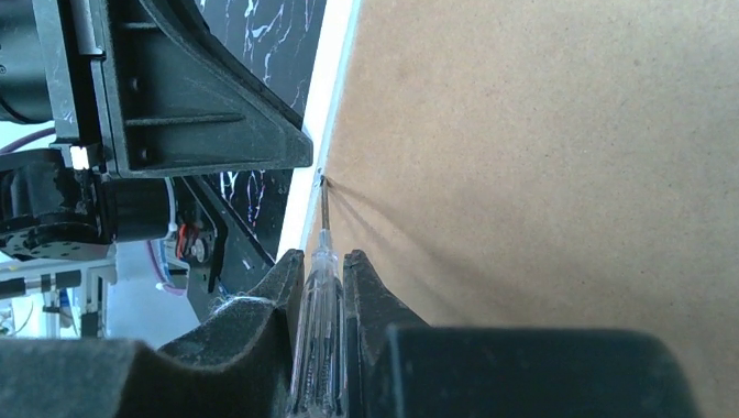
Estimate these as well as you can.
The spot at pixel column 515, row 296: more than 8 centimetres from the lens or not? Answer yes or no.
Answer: Yes
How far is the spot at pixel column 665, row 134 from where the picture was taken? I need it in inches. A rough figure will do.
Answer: 4 inches
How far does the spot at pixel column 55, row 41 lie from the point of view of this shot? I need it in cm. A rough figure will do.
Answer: 17 centimetres
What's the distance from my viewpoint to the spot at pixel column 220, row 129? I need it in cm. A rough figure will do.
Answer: 21 centimetres
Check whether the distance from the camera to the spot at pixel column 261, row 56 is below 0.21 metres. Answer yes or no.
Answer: No
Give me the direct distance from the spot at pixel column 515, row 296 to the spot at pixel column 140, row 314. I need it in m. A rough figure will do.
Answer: 0.62 metres
